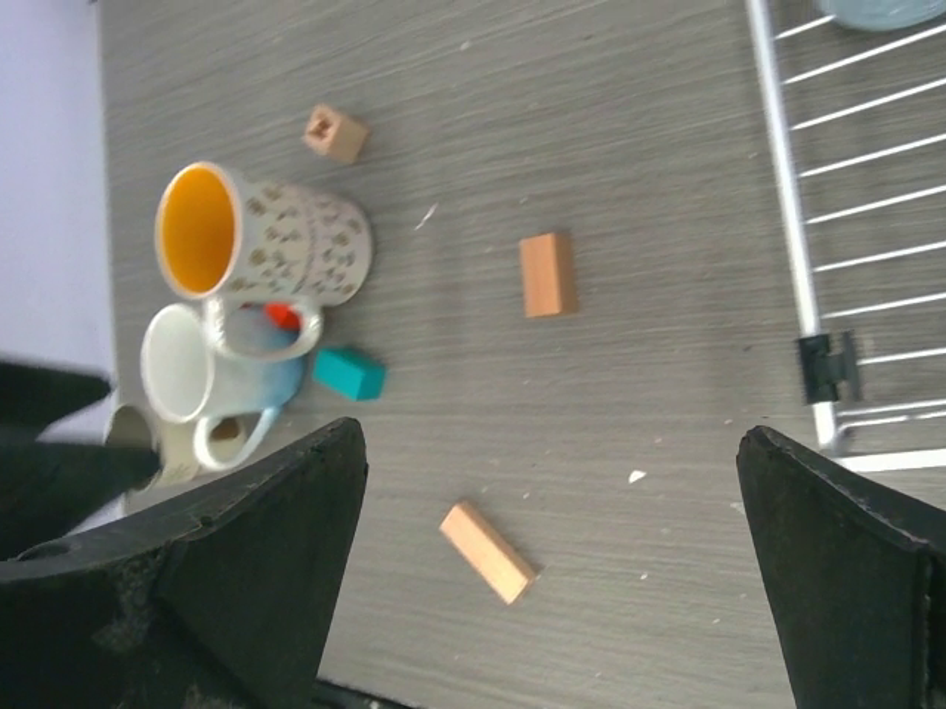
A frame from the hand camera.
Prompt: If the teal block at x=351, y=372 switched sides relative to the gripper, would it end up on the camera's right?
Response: yes

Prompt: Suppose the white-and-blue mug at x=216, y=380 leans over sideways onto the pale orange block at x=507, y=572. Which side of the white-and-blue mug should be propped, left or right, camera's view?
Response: right

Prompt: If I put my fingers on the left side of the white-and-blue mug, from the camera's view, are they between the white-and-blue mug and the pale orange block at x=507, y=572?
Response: no

